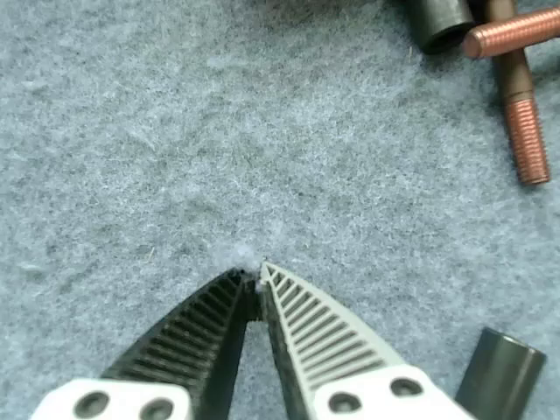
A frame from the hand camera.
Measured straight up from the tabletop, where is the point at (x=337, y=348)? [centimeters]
4.6 cm.
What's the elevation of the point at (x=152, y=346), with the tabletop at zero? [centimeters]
4.9 cm.
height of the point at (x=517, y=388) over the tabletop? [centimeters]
1.5 cm.
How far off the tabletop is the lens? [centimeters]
13.7 cm.
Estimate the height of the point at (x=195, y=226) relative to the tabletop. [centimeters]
0.0 cm.
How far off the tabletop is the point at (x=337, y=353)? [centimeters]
4.8 cm.
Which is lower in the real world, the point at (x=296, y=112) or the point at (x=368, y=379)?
The point at (x=296, y=112).
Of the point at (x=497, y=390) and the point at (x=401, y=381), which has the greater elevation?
The point at (x=401, y=381).
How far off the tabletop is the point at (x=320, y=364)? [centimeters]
5.1 cm.
